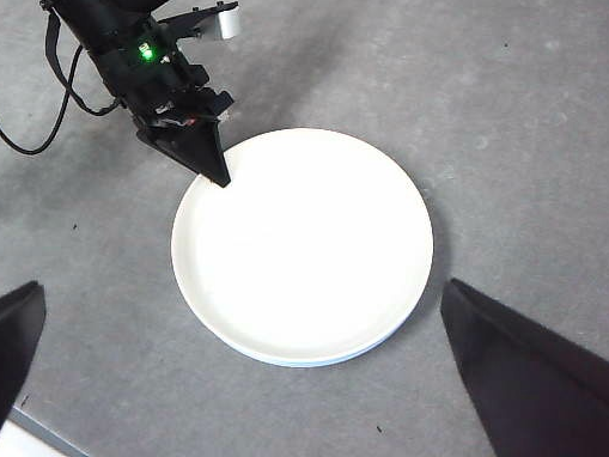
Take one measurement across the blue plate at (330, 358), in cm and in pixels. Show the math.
Physical size ≈ 20.5 cm
Opposite edges: (209, 331), (398, 164)
Apparent size = √((398 − 209)² + (331 − 164)²) = 252 px
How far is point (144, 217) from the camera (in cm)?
50.8
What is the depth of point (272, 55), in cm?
59.5
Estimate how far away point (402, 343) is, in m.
0.400
